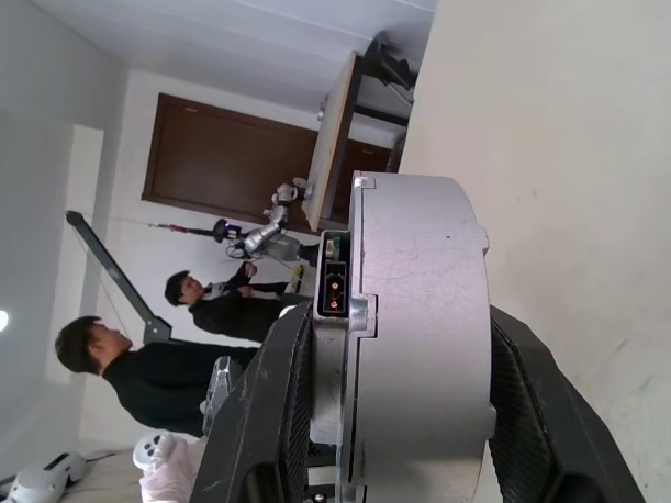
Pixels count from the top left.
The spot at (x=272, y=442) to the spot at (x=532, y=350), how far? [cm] The vector from the spot at (x=272, y=442) to the spot at (x=532, y=350) has a length of 4.8 cm.
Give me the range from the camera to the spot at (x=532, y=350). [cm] The range from the camera to the spot at (x=532, y=350) is 7.7 cm.
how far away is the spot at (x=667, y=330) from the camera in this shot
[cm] In this image, the depth of the spot at (x=667, y=330) is roughly 19.2 cm.
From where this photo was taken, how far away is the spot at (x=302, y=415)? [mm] The range from the camera to the spot at (x=302, y=415) is 76 mm.
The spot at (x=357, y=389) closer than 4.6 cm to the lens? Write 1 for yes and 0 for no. 0
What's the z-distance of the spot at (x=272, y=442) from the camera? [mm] The camera is separated from the spot at (x=272, y=442) by 61 mm.
